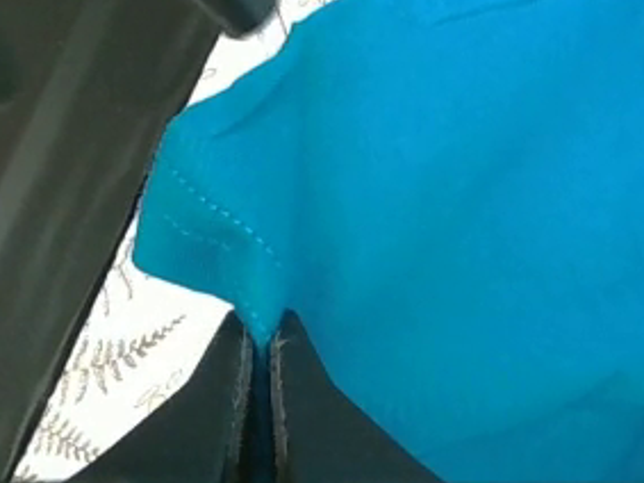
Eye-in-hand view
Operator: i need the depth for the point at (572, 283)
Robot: ~223 millimeters
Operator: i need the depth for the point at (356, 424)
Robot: ~98 millimeters
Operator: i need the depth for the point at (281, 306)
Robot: ~136 millimeters
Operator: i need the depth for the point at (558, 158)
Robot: ~228 millimeters
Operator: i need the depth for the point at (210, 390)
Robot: ~108 millimeters
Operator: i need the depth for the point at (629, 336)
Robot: ~220 millimeters
